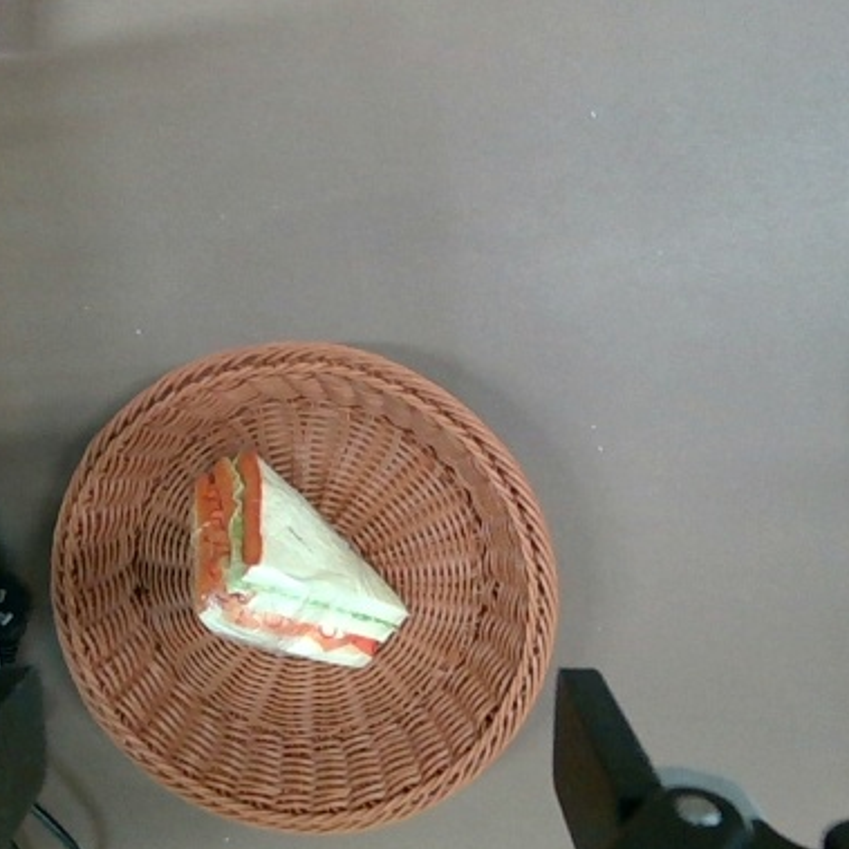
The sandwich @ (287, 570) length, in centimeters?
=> It's about 13.6 cm long.
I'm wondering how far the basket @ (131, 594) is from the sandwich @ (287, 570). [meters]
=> 0.166 m
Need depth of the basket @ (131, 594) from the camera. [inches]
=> Approximately 21.5 in.
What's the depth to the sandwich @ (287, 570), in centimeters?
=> That's 43.0 cm.
